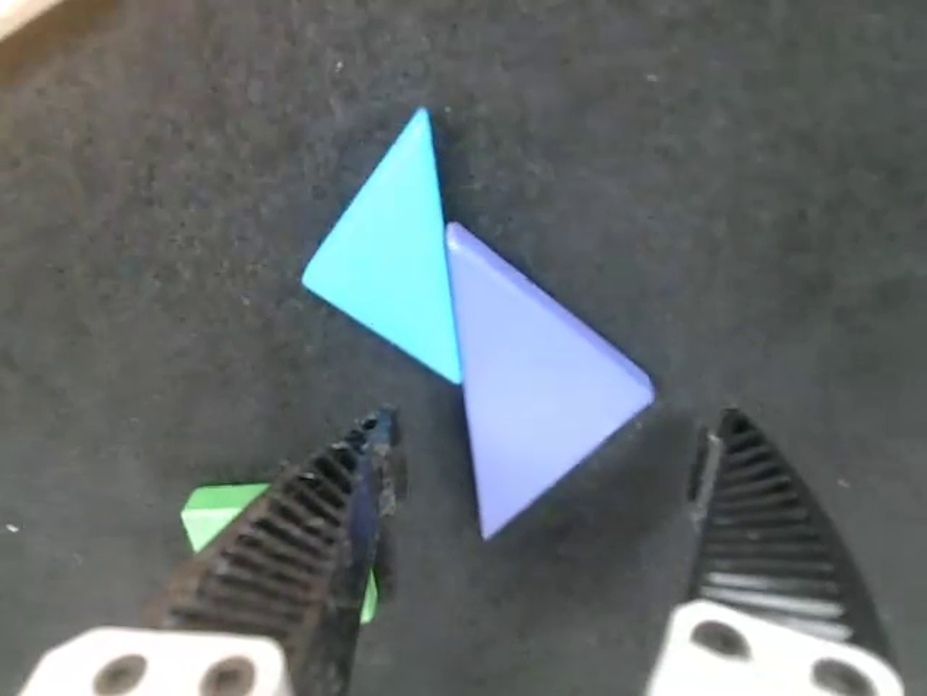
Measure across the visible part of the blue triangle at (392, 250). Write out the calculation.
Physical span ≈ 2.3 cm
Edges: (311, 260), (445, 245)
Span in the image = sqrt((445 - 311)^2 + (260 - 245)^2) = 135 px
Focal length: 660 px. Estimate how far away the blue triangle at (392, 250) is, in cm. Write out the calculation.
Distance = focal length * physical span / span in the image = 660 * 2.3 / 135 = 11.2 cm
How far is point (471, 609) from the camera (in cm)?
16.3
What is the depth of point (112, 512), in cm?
14.7
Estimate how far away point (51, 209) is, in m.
0.115
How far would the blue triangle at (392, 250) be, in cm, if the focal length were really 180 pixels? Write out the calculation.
Distance = focal length * physical span / span in the image = 180 * 2.3 / 135 = 3.1 cm
